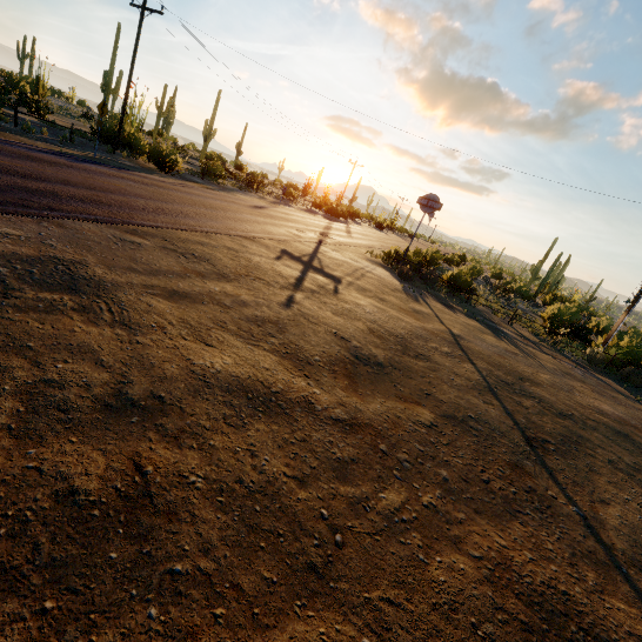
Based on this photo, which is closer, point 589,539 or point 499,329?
point 589,539

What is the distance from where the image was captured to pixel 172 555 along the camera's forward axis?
2587mm

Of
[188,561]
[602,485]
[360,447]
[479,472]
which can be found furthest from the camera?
[602,485]

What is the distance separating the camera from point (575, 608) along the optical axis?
3865mm

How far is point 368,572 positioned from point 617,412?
1256cm

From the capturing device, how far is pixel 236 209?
19.3 meters

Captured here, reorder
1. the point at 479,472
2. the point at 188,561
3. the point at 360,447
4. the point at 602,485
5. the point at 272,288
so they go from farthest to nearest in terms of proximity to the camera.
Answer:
the point at 272,288 > the point at 602,485 > the point at 479,472 > the point at 360,447 > the point at 188,561

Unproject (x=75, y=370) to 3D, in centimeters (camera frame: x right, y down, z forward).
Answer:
(-251, 51, 372)

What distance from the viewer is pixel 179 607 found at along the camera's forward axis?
2.33 meters

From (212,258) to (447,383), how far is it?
6.35 metres

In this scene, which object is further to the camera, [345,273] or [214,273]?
[345,273]

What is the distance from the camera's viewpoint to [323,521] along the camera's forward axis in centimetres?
353

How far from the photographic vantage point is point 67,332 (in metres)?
4.26

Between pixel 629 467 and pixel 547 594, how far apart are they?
6097mm

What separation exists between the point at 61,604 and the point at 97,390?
195cm

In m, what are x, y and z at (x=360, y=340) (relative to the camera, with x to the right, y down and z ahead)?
(0.86, 0.44, 8.43)

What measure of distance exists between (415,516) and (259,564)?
202 cm

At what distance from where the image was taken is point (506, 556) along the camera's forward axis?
4.16 metres

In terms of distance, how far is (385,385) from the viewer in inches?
278

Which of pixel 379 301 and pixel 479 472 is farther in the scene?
pixel 379 301

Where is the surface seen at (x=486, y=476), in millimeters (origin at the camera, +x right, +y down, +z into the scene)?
(2402, 2285, 5560)

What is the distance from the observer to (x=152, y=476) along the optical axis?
304 cm

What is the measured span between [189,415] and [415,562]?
8.74ft
